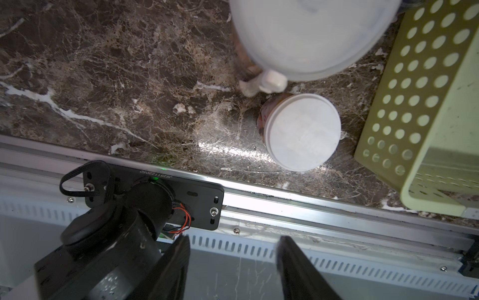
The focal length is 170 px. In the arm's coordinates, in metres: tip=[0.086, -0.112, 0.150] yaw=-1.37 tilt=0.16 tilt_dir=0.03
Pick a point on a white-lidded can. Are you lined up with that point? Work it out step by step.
White-lidded can: pixel (298, 120)
Going straight down, the gripper lands at: (232, 154)
Gap right in the picture ≈ 0.056 m
Gap up in the picture ≈ 0.056 m
Picture right, in the arm's axes = (cos(yaw), sin(yaw)) = (cos(-1.37), sin(-1.37)) = (0.199, -0.980)
Picture up, in the arm's axes = (-sin(yaw), cos(yaw)) = (0.980, 0.199)
Move = gap right · picture right + gap up · picture up = 0.056 · (0.199, -0.980) + 0.056 · (0.980, 0.199) = (0.066, -0.044) m
Goal = tip + move = (0.086, -0.112) + (0.066, -0.044) = (0.152, -0.156) m
Length of the move = √(0.066² + (-0.044)²) = 0.079 m
Lined up (within 0.02 m)? 0.079 ≥ 0.02, so no
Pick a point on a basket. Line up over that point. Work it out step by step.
Basket: pixel (418, 146)
Going straight down, the gripper lands at: (232, 154)
Gap right in the picture ≈ 0.159 m
Gap up in the picture ≈ 0.035 m
Picture right, in the arm's axes = (cos(yaw), sin(yaw)) = (cos(-1.37), sin(-1.37)) = (0.199, -0.980)
Picture up, in the arm's axes = (-sin(yaw), cos(yaw)) = (0.980, 0.199)
Move = gap right · picture right + gap up · picture up = 0.159 · (0.199, -0.980) + 0.035 · (0.980, 0.199) = (0.066, -0.149) m
Goal = tip + move = (0.086, -0.112) + (0.066, -0.149) = (0.152, -0.261) m
Length of the move = √(0.066² + (-0.149)²) = 0.163 m
Lined up before moving (within 0.02 m)? 0.163 ≥ 0.02, so no
